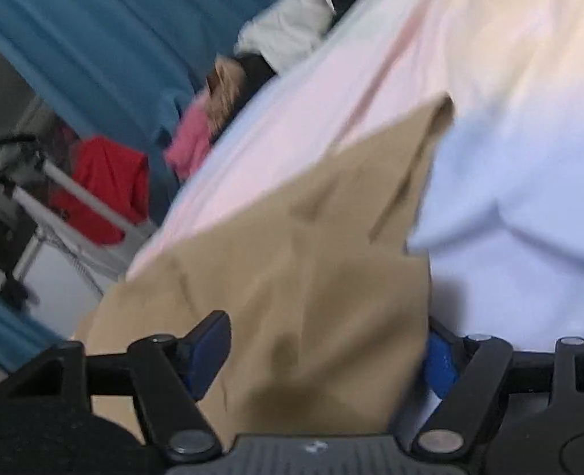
Report the depth value at the point at x=365, y=40.
(A) 0.7 feet (B) 1.0 feet (C) 0.4 feet (D) 0.3 feet

B

Report the depth value at the point at x=95, y=71.
(A) 4.1 feet (B) 6.2 feet (C) 2.8 feet

A

Report the depth value at the point at x=403, y=21.
(A) 3.5 feet (B) 1.5 feet (C) 1.0 feet (D) 2.3 feet

C

Report the depth value at the point at x=159, y=46.
(A) 1.2 feet (B) 2.2 feet (C) 4.3 feet

C

Report the depth value at the point at x=3, y=265.
(A) 2.5 feet (B) 5.0 feet

B

Report the depth value at the point at x=52, y=132.
(A) 4.8 feet (B) 21.7 feet (C) 10.2 feet

A

Checking: how far is the point at x=95, y=71 from the point at x=159, y=46?
(A) 0.8 feet (B) 0.5 feet

A

How much is the distance from the point at x=365, y=40 to the point at x=514, y=383?
(A) 0.5 feet (B) 2.1 feet (C) 4.5 feet (D) 1.0 feet

D

